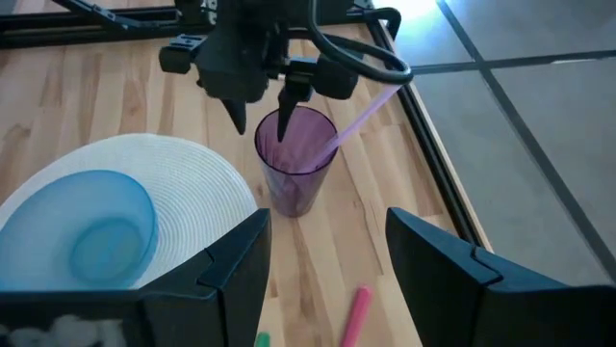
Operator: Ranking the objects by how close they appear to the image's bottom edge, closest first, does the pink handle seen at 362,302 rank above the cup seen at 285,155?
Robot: yes
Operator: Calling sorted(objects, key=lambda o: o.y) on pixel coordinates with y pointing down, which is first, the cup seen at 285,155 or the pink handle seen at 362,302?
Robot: the cup
